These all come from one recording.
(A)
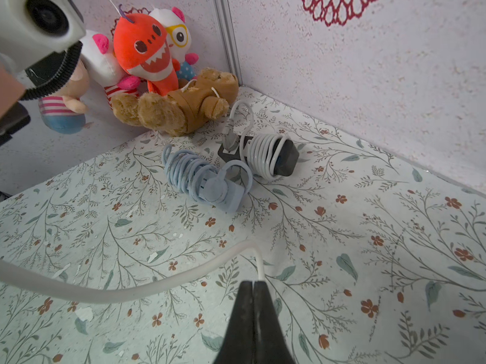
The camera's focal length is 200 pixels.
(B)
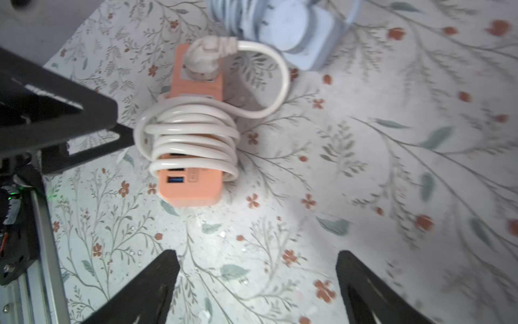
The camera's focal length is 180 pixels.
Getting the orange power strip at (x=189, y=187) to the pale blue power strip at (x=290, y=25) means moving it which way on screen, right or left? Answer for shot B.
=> right
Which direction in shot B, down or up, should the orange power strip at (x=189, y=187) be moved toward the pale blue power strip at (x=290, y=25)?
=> up
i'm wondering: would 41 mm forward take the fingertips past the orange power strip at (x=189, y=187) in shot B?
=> No.
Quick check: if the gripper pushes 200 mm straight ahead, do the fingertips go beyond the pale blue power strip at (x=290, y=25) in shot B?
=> Yes.
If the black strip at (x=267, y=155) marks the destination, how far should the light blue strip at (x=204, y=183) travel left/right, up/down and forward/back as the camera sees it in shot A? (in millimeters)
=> 105 right, then 42 up, then 9 back
